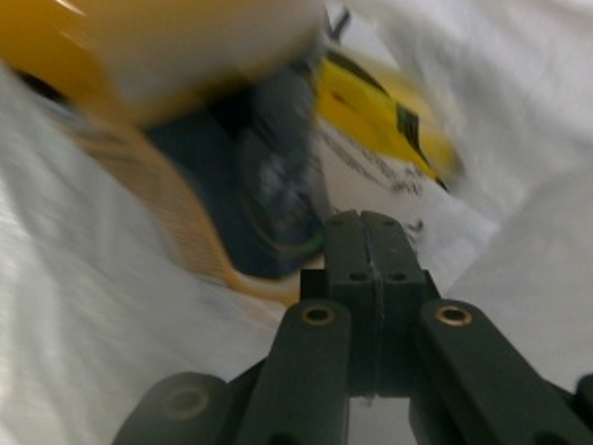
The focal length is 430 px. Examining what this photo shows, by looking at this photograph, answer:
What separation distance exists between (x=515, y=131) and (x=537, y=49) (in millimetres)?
57

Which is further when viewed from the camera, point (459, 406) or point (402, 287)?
point (402, 287)

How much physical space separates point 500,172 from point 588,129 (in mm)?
46

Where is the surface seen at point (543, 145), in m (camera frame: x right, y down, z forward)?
(0.112, -0.035, 0.185)

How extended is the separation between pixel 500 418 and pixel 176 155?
0.064 meters

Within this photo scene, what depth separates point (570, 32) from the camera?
0.216 metres

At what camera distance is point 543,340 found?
144 millimetres

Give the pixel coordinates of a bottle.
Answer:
(143, 45)

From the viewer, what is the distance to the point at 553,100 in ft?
0.639

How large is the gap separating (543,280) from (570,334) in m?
0.021

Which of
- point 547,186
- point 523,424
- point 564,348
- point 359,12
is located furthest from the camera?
point 359,12

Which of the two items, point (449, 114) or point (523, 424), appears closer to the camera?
point (523, 424)

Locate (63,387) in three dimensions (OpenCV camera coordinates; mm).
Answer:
(-87, 62, 164)

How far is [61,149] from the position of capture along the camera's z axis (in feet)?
0.735

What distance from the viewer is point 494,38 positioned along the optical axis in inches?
8.58

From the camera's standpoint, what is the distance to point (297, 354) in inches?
2.46

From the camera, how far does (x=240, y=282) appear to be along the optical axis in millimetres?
115

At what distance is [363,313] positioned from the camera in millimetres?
80
